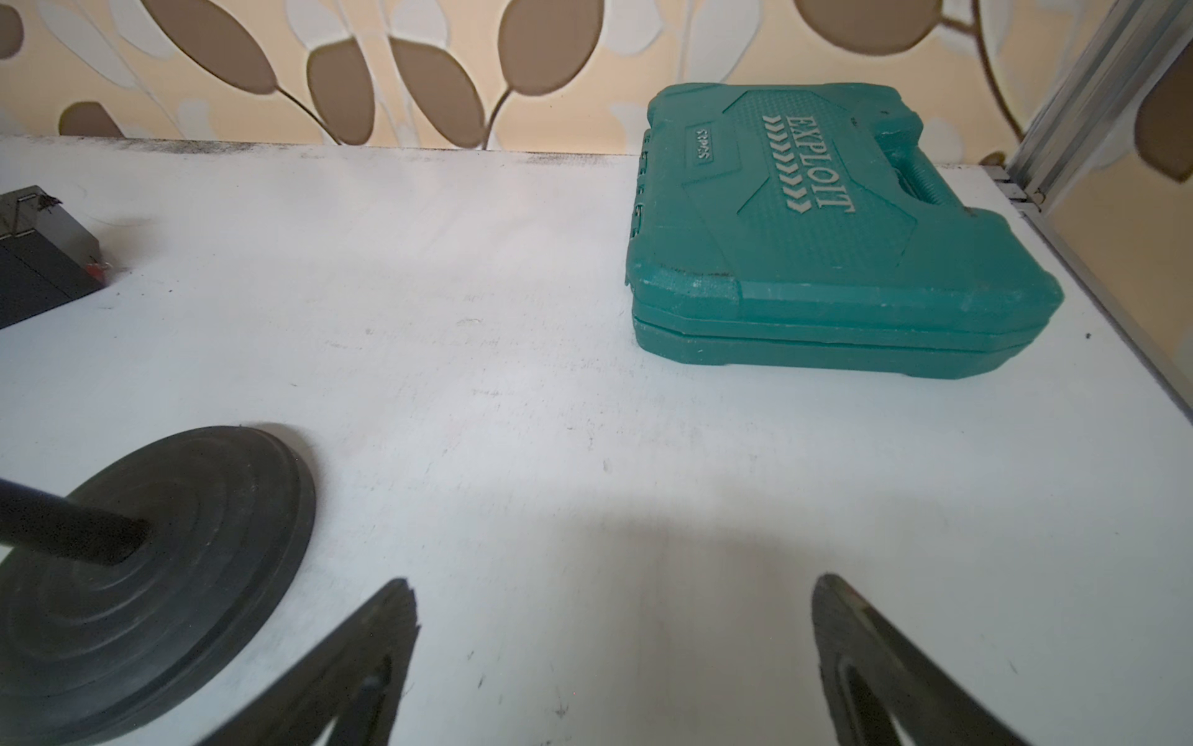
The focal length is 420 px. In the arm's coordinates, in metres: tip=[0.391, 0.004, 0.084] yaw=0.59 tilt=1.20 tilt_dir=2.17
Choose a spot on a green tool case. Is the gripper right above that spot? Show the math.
Green tool case: pixel (809, 250)
Where the gripper would land: (615, 665)
Error right in the image ≈ 0.095 m
Error up in the image ≈ 0.148 m
Image right, in the arm's axes = (cos(yaw), sin(yaw)) = (cos(0.59), sin(0.59)) = (0.831, 0.556)
Image up, in the arm's axes = (-sin(yaw), cos(yaw)) = (-0.556, 0.831)
Move = error right · image right + error up · image up = 0.095 · (0.831, 0.556) + 0.148 · (-0.556, 0.831) = (-0.003, 0.176) m
New position = tip + move = (0.391, 0.004) + (-0.003, 0.176) = (0.388, 0.180) m
Distance to move = √((-0.003)² + 0.176²) = 0.176 m
Lined up (within 0.02 m)? 0.176 ≥ 0.02, so no
